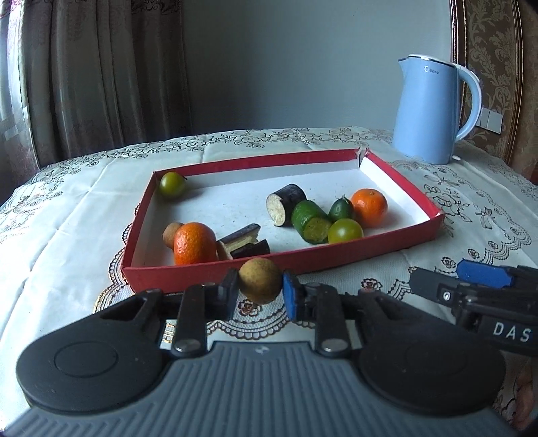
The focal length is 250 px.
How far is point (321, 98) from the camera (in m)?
0.997
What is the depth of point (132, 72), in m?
0.742
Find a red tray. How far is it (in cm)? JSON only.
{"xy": [227, 195], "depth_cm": 31.8}
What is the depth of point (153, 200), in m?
0.288
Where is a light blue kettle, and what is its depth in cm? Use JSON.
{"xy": [426, 126], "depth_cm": 41.4}
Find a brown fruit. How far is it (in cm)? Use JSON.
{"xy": [260, 276], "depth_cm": 12.7}
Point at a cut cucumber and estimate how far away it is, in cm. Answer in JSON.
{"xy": [311, 220], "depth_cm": 22.7}
